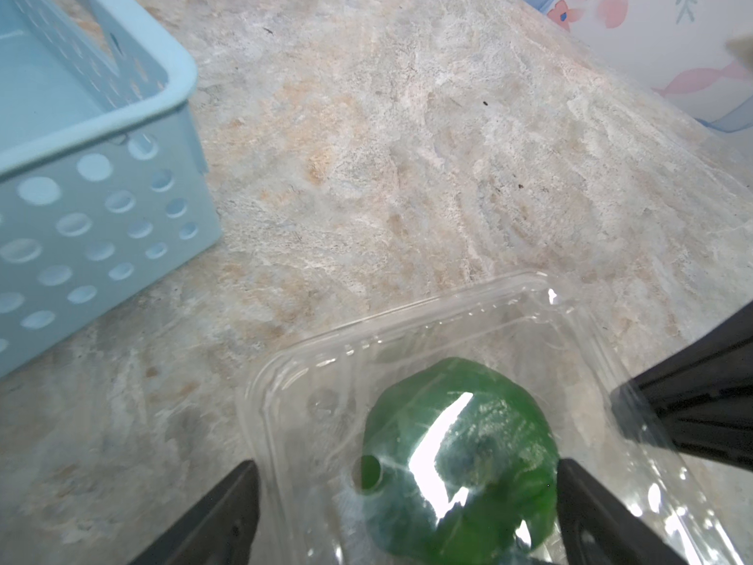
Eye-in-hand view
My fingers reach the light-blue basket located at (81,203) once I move one hundred nine millimetres left, sixty-two millimetres up and forty-six millimetres forward.
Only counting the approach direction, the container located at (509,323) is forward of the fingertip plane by one hundred nine millimetres.
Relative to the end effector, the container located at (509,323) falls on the right.
